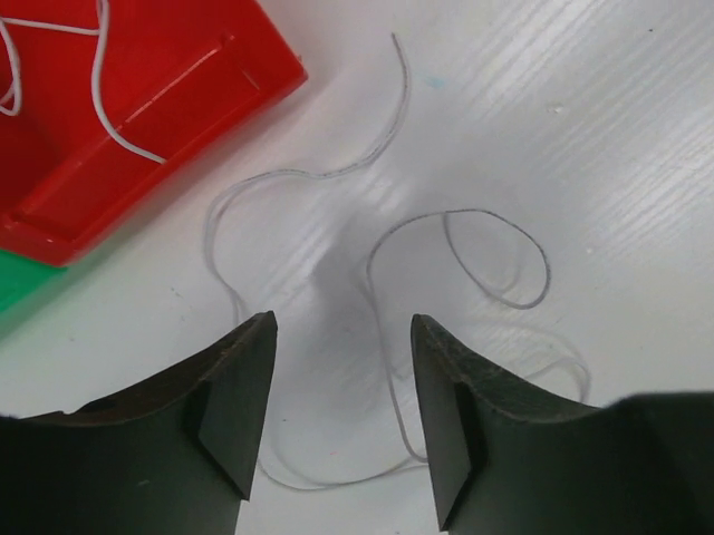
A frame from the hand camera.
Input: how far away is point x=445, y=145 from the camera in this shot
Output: Roughly 6.5 in.
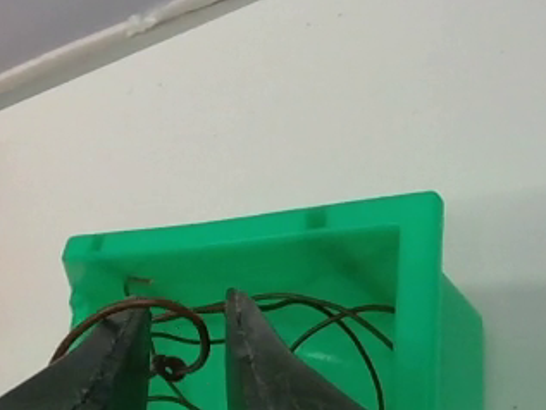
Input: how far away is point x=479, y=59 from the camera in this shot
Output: Roughly 11.7 in.
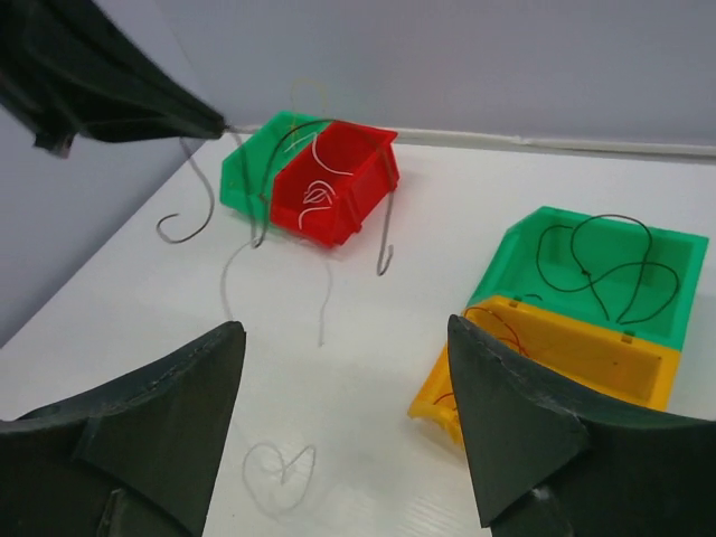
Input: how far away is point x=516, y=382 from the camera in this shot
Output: Roughly 3.5 in.
